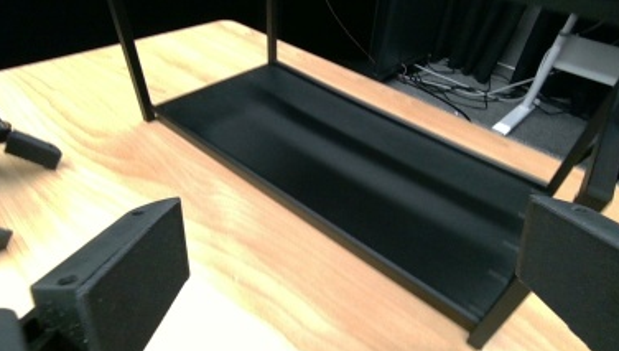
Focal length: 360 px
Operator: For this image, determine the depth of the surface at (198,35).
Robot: About 603 mm.
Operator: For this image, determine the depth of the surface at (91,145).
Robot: About 359 mm.
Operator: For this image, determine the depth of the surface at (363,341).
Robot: About 230 mm.
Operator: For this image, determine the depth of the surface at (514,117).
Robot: About 1682 mm.
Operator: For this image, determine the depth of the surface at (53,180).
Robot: About 320 mm.
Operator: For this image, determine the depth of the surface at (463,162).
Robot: About 370 mm.
